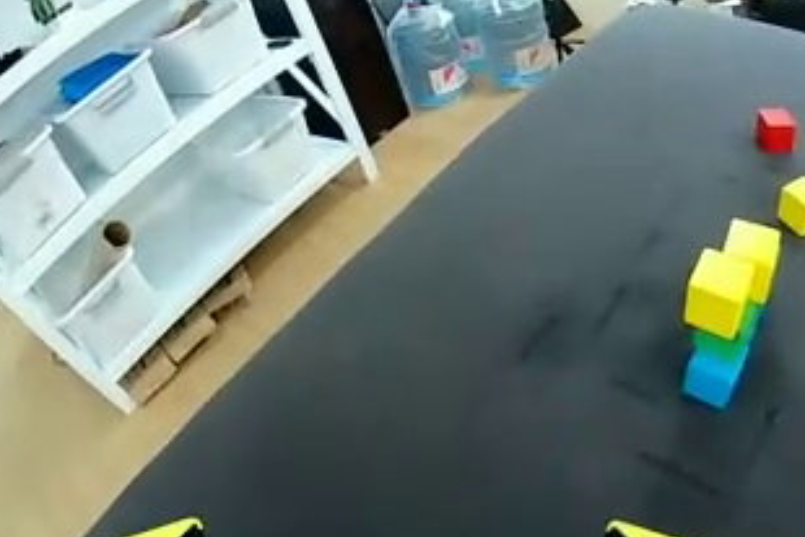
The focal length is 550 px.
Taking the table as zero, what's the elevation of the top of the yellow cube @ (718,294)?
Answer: About 8.8 cm
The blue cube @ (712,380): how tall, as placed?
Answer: About 3.1 cm
